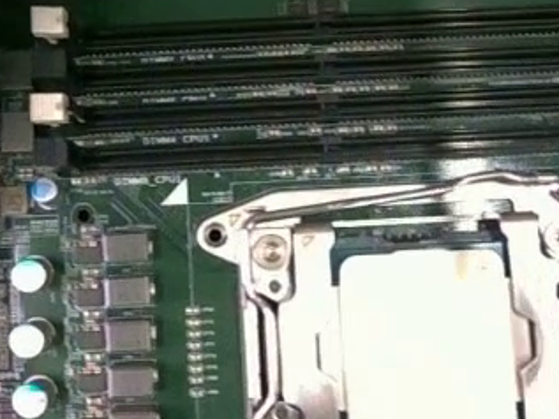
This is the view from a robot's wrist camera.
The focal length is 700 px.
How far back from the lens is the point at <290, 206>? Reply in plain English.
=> The range from the camera to the point at <290, 206> is 170mm.
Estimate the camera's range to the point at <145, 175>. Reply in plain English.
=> Along the camera's viewing axis, the point at <145, 175> is 168mm out.
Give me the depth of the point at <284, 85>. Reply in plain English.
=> Along the camera's viewing axis, the point at <284, 85> is 172mm out.
